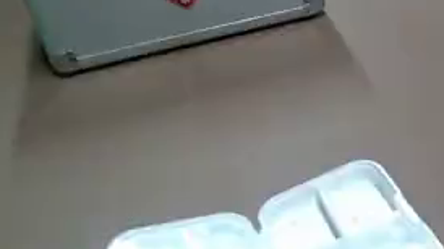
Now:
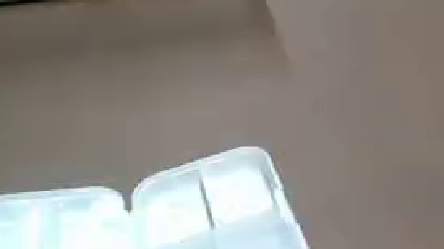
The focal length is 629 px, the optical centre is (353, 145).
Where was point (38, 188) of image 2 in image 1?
[165, 223]
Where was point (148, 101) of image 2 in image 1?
[249, 135]
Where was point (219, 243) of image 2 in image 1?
out of view
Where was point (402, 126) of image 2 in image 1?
out of view
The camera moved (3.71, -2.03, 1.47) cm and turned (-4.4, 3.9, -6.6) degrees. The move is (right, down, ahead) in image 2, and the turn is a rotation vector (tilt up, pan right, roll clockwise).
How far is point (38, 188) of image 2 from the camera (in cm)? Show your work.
In image 1: (165, 223)
Lens distortion: small
Corrected for the turn = (165, 223) rotated by (4.4, -3.9, 6.6) degrees = (113, 151)
Parallax in x = 113 - 38 = 75 px
Pixels from centre = 113 - 353 = -240 px
Depth = (focal length * move right - pixels from centre * move ahead) / parallax = (629 * 3.71 - (-240) * 1.47) / 75 = (2333.59 - (-352.8)) / 75 = 2686.39 / 75 = 35.8 cm
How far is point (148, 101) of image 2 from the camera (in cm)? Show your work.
In image 1: (249, 135)
Lens distortion: small
Corrected for the turn = (249, 135) rotated by (4.4, -3.9, 6.6) degrees = (209, 72)
Parallax in x = 209 - 148 = 61 px
Pixels from centre = 209 - 353 = -144 px
Depth = (focal length * move right - pixels from centre * move ahead) / parallax = (629 * 3.71 - (-144) * 1.47) / 61 = (2333.59 - (-211.68)) / 61 = 2545.27 / 61 = 41.7 cm
